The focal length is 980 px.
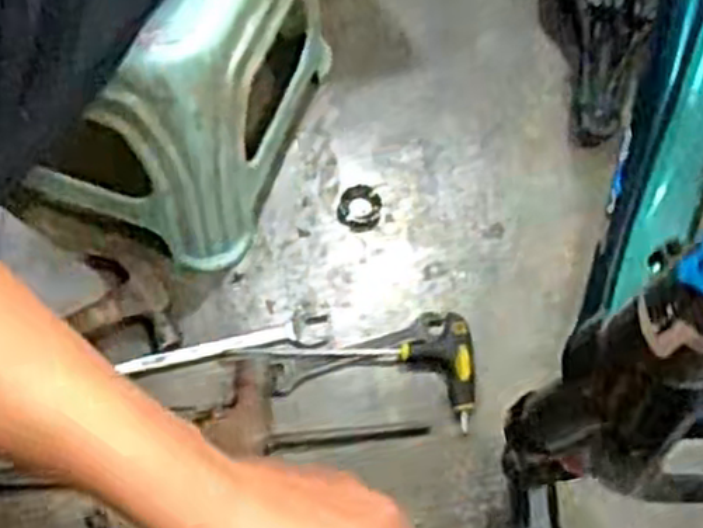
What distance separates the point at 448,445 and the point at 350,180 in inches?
10.45

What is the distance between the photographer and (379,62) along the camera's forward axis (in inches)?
39.38

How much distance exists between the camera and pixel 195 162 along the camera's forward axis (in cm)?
75.5

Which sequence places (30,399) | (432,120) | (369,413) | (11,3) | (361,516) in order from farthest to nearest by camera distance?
(432,120)
(369,413)
(11,3)
(361,516)
(30,399)

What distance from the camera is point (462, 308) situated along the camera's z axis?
2.843 feet

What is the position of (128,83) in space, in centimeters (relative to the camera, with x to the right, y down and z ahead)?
(-15.9, -12.8, 69.9)

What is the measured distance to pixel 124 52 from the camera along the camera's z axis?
692 mm

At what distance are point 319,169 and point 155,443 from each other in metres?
0.560

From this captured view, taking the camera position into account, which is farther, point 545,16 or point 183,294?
point 545,16

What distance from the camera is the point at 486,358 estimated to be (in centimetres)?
84.1

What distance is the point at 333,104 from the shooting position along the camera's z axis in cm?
95.1

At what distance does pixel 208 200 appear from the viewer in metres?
0.797

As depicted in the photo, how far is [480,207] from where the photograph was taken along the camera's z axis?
923mm

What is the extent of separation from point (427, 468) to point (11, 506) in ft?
1.082

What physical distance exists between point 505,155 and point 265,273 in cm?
26.2

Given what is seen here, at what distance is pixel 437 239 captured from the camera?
903 millimetres

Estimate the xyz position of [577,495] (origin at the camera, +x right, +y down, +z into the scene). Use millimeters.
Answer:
(185, 190, 813)

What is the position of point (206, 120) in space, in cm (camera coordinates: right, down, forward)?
(-10.8, -10.6, 72.9)

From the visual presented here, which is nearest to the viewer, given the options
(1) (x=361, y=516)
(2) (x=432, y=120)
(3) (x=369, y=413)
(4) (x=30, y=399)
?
(4) (x=30, y=399)

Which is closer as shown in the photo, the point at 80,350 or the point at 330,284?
the point at 80,350

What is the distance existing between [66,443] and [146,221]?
1.560ft

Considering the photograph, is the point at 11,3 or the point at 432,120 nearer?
the point at 11,3

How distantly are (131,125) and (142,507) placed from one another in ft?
1.339
